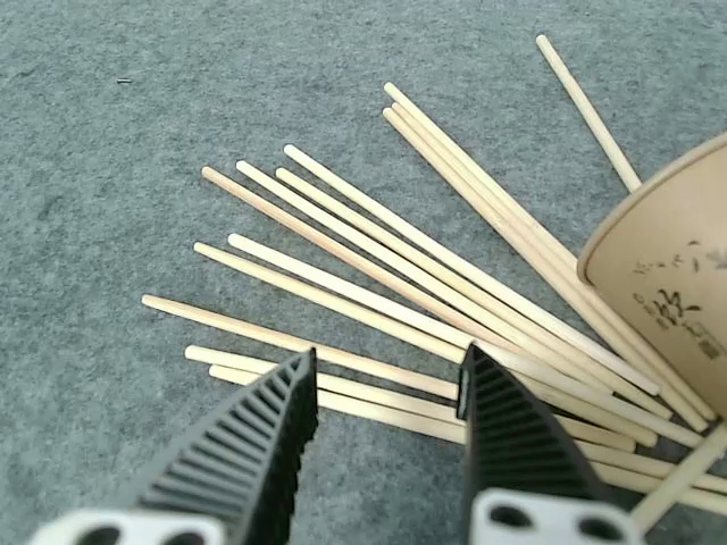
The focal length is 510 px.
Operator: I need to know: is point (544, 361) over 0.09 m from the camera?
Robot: yes
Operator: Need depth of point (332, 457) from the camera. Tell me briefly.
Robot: It's about 0.174 m away.
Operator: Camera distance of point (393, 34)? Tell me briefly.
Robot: It's 0.302 m away.
